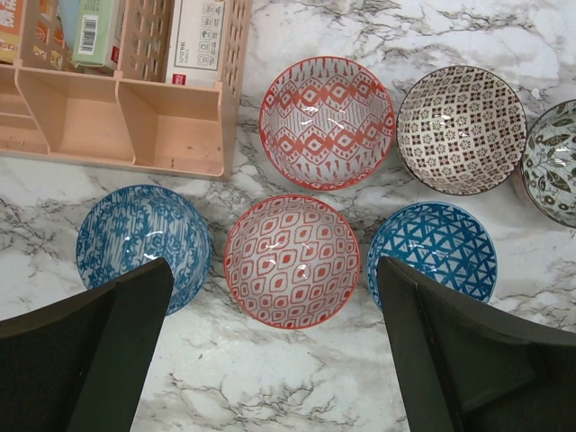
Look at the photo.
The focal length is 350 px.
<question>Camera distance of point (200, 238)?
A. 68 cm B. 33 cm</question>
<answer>B</answer>
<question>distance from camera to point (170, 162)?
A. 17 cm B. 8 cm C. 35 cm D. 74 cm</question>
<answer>C</answer>
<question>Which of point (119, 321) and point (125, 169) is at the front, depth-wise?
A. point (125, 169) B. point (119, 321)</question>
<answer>B</answer>
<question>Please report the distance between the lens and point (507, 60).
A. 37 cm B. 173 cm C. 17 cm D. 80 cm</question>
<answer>A</answer>
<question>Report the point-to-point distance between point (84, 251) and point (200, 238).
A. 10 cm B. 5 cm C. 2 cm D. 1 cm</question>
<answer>A</answer>
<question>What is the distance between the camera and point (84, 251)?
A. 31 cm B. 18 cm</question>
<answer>A</answer>
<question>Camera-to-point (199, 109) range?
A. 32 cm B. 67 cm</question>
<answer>A</answer>
